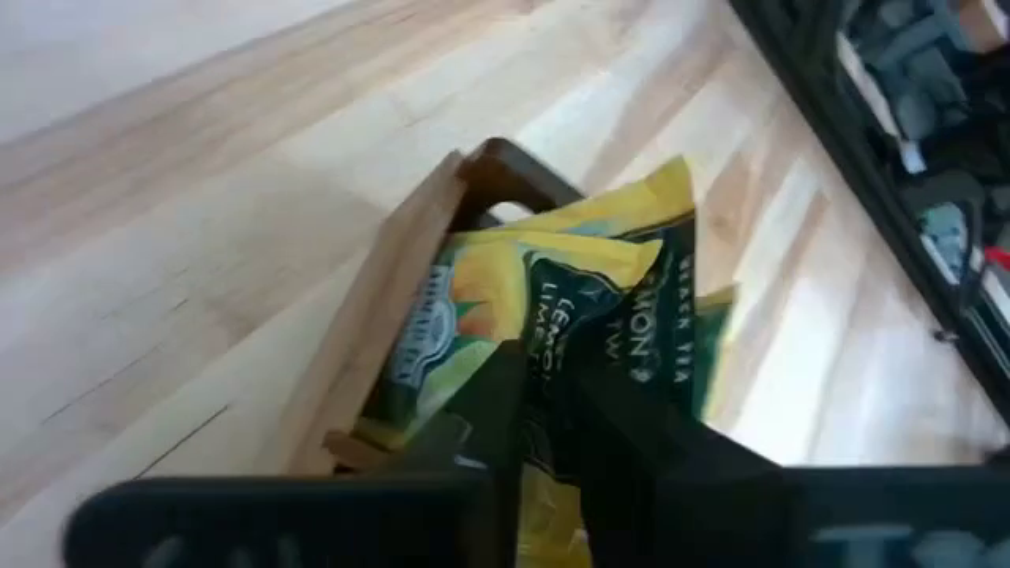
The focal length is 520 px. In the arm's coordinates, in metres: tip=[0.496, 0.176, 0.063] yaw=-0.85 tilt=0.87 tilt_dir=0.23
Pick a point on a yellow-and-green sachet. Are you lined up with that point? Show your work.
Yellow-and-green sachet: pixel (554, 292)
Where the gripper would land, going straight down: (423, 409)
Offset right in the image ≈ -0.003 m
Offset up in the image ≈ 0.015 m
Image right, in the arm's axes = (cos(yaw), sin(yaw)) = (cos(-0.85), sin(-0.85)) = (0.660, -0.751)
Image up, in the arm's axes = (-sin(yaw), cos(yaw)) = (0.751, 0.660)
Move = offset right × image right + offset up × image up = -0.003 × (0.660, -0.751) + 0.015 × (0.751, 0.660) = (0.009, 0.012) m
Goal = tip + move = (0.496, 0.176) + (0.009, 0.012) = (0.505, 0.188) m
Distance to move = √(0.009² + 0.012²) = 0.015 m
Lined up (within 0.02 m)? 0.015 < 0.02, so yes
